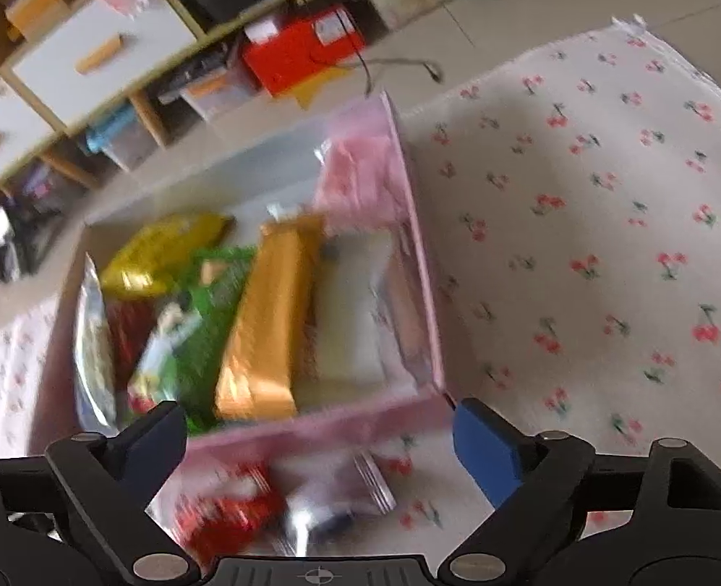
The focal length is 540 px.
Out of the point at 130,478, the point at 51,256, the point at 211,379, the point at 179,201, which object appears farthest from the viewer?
the point at 51,256

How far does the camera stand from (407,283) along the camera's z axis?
0.246 m

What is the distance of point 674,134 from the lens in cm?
24.9

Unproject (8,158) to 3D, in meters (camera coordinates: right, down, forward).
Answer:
(-0.807, -0.310, 1.026)

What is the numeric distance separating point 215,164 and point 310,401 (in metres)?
0.195

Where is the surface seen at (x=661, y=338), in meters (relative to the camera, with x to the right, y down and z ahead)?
(0.132, 0.021, 0.210)

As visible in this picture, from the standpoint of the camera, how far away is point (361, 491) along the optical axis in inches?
8.67

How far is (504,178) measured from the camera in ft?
0.966

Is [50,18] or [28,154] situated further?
[28,154]

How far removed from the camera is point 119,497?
7.0 cm

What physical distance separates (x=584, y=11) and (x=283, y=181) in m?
0.776

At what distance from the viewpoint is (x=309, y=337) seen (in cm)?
24.0

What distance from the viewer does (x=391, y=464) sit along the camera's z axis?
236mm

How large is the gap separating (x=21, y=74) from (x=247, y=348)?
101.8cm

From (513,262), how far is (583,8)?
2.672ft

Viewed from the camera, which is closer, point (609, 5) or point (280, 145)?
point (280, 145)

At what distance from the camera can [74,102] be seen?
0.963 meters

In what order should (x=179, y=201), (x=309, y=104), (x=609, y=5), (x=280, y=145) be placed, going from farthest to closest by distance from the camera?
(x=309, y=104)
(x=609, y=5)
(x=179, y=201)
(x=280, y=145)

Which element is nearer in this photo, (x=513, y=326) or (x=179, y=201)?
(x=513, y=326)

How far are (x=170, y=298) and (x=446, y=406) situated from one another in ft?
0.595

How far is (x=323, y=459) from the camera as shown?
248 mm

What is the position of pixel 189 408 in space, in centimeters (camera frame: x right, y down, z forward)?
(-8.1, 5.6, 24.6)
